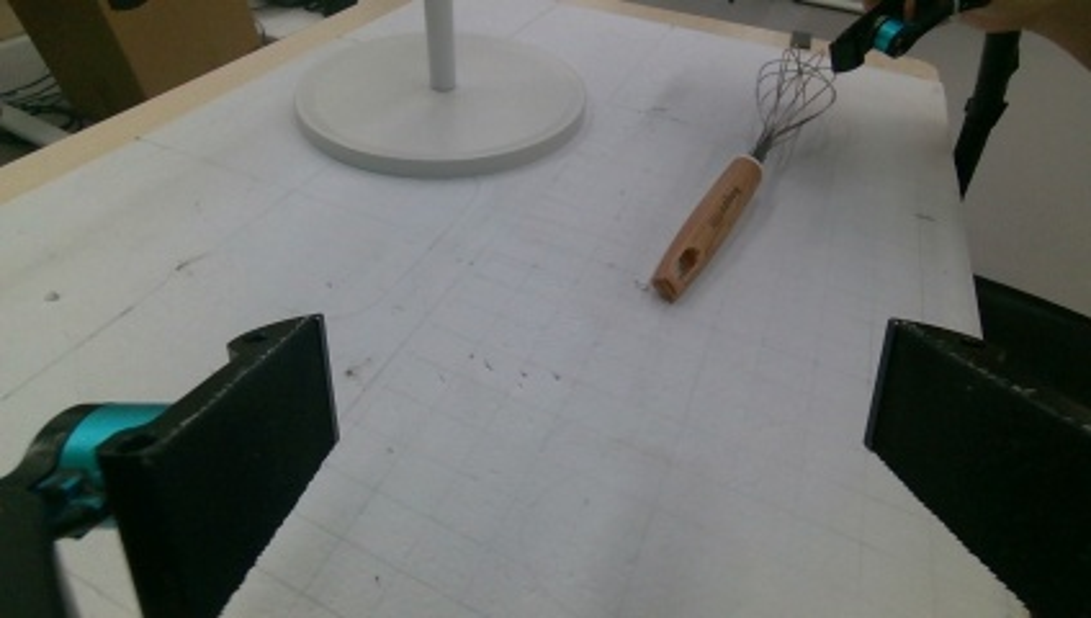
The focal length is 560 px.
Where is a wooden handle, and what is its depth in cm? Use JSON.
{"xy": [714, 217], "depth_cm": 30.2}
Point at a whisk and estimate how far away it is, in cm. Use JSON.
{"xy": [793, 91], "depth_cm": 48.5}
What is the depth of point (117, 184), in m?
0.326
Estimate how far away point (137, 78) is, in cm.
138.5
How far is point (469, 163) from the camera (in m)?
0.349
